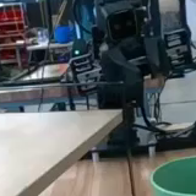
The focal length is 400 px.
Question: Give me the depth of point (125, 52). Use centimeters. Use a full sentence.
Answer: Point (125, 52) appears at a camera distance of 59.3 cm.

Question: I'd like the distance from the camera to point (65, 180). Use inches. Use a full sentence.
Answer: The camera is separated from point (65, 180) by 26.3 in.

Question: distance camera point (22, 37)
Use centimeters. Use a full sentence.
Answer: Point (22, 37) is at a depth of 504.9 cm.

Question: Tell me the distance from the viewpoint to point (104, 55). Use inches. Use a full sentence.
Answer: Measured from the camera, point (104, 55) is 23.2 in away.

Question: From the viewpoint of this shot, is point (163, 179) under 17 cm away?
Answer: No

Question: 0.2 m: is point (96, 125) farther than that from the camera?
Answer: Yes

